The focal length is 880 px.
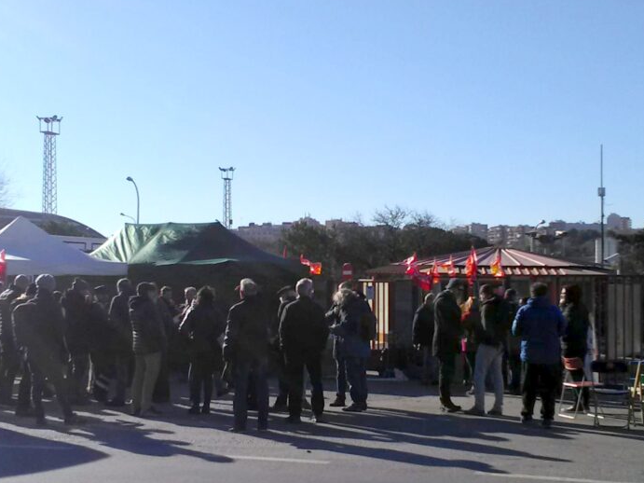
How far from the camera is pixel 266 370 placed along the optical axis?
10.9 meters

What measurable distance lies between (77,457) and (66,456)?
142mm

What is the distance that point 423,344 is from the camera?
1337 centimetres

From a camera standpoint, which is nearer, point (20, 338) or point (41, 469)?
point (41, 469)

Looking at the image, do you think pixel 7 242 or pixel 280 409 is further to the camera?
pixel 7 242

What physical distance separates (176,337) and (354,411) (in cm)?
362

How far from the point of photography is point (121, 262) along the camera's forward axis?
60.5 ft

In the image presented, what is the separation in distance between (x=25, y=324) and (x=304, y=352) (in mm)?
3467

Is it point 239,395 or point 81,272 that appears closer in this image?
point 239,395

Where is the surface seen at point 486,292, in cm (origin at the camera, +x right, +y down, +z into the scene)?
(230, 71, 1218)

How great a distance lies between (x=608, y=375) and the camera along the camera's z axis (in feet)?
48.0

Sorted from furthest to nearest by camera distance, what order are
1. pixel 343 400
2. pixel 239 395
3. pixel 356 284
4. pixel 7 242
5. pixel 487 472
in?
1. pixel 7 242
2. pixel 356 284
3. pixel 343 400
4. pixel 239 395
5. pixel 487 472

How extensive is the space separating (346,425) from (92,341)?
412 centimetres

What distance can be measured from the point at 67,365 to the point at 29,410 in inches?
36.5

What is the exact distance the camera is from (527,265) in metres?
16.6

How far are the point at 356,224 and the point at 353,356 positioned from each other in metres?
35.2

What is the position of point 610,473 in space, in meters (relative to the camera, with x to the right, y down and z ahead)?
(2.80, 2.24, 8.46)

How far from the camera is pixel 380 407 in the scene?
12.9m

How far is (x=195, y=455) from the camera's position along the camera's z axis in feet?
30.0

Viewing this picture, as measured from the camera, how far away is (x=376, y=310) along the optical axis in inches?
728

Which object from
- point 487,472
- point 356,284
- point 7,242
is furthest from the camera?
point 7,242

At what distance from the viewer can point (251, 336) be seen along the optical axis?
10.6 m

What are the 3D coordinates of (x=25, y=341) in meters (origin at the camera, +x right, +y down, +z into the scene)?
(-3.65, 1.23, 10.82)
